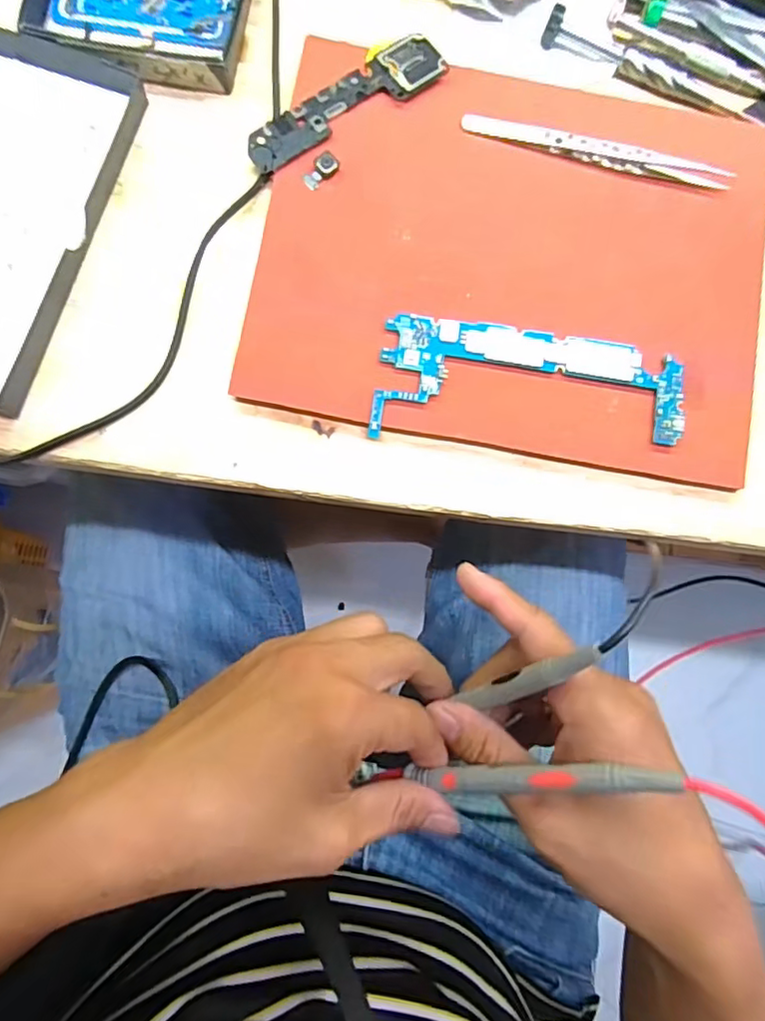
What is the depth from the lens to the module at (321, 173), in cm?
27.6
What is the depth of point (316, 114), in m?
0.279
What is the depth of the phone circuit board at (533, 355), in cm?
26.6
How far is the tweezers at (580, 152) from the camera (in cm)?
28.4
